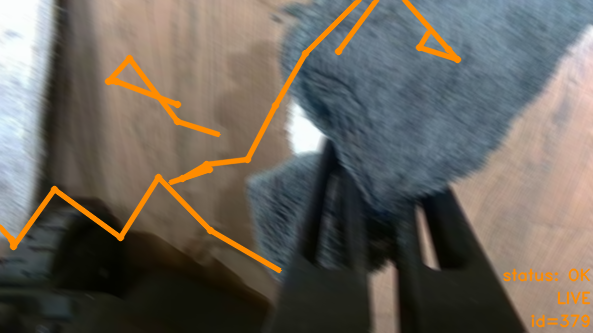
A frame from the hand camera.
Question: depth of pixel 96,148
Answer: Roughly 516 mm.

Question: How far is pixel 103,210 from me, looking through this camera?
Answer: Roughly 533 mm.

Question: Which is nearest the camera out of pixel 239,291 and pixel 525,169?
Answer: Pixel 525,169.

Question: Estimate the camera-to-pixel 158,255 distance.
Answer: Roughly 578 mm.

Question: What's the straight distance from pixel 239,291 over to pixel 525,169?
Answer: Roughly 390 mm.

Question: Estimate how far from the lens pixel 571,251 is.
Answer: Roughly 511 mm.

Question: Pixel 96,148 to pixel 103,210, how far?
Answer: Roughly 75 mm.

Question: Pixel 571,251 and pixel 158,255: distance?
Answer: Roughly 522 mm.

